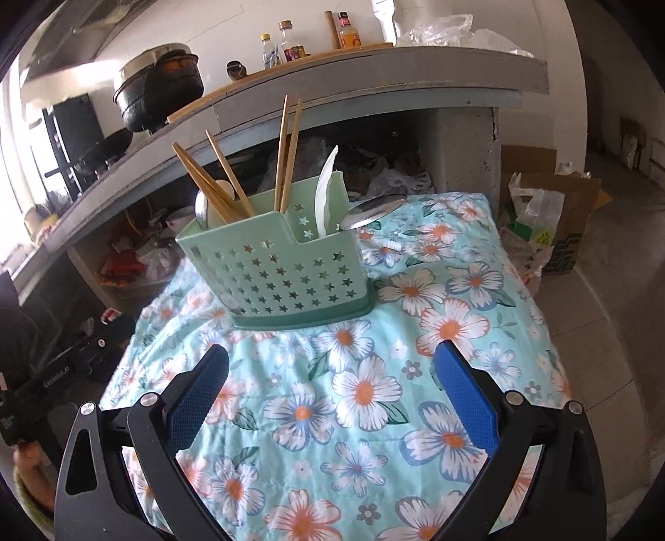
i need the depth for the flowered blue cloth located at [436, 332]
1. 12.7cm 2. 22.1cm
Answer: 2.
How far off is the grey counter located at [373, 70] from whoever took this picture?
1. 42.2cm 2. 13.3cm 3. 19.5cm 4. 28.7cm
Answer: 4.
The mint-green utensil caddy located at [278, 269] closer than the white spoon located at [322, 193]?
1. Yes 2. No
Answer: 2.
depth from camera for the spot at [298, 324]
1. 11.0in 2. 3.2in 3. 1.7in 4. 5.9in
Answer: 1.
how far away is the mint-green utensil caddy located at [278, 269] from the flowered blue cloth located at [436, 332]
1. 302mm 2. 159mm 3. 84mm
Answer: 2.
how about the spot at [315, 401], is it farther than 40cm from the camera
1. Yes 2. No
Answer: 2.
